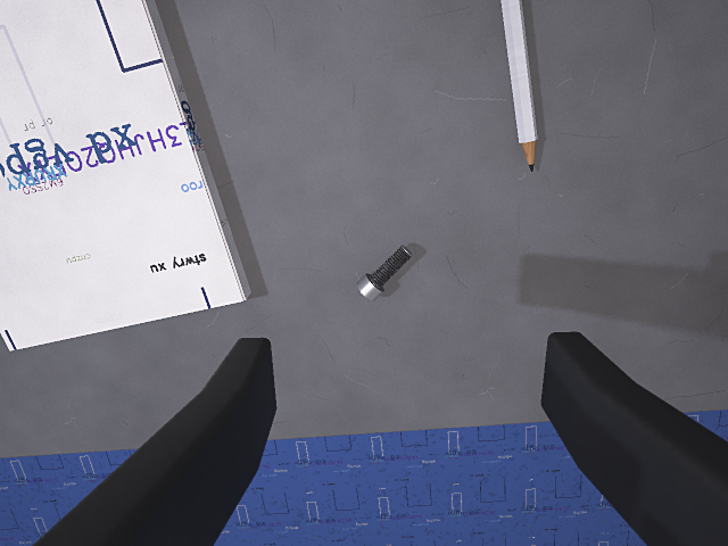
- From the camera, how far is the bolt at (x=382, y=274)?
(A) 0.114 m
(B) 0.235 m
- (B)
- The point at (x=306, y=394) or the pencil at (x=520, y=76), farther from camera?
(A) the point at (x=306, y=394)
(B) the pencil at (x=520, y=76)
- (A)
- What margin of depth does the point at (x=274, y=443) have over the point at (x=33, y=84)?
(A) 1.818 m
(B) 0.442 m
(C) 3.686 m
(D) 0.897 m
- (D)
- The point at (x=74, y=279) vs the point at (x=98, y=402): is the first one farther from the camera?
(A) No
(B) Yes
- (A)
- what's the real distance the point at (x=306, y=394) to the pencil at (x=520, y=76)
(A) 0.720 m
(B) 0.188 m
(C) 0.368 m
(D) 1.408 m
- (B)
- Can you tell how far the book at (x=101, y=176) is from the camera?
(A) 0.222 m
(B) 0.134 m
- (A)
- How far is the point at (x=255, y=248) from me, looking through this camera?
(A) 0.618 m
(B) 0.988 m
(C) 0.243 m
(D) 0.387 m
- (C)
